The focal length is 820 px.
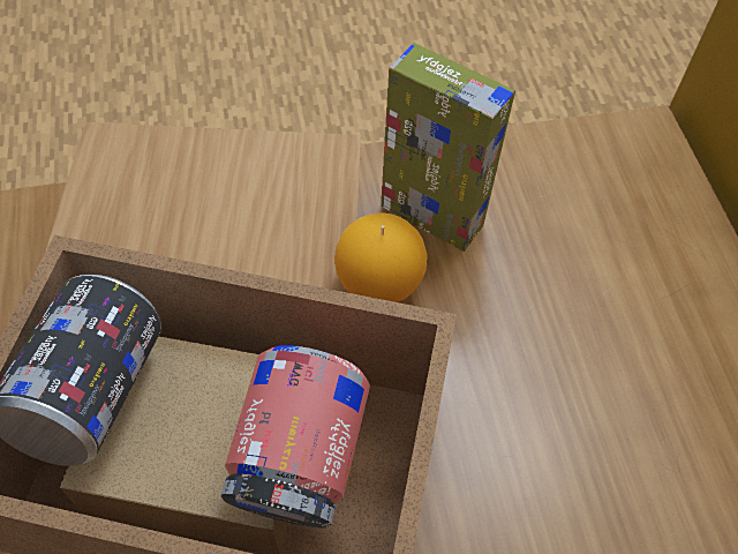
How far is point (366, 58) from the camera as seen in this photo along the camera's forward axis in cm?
223.3

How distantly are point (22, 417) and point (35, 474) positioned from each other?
147 mm

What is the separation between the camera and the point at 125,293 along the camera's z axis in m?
0.553

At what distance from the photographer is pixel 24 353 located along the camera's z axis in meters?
0.519

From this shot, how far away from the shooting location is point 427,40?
7.469ft

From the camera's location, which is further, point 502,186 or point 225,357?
point 502,186

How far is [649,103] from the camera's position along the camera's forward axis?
216.6 cm

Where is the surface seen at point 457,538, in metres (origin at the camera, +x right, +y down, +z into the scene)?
(0.066, 0.195, 0.611)

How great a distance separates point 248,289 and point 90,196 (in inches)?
10.73

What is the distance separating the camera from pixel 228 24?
229.3cm

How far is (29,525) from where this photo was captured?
499 millimetres

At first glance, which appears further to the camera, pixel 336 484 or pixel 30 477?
pixel 30 477

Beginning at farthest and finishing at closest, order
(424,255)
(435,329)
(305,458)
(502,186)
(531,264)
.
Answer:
(502,186)
(531,264)
(424,255)
(435,329)
(305,458)

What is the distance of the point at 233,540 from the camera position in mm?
583

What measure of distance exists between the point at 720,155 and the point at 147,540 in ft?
2.070

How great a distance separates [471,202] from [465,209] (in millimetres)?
13

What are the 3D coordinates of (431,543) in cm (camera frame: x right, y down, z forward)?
(4.7, 19.7, 60.8)
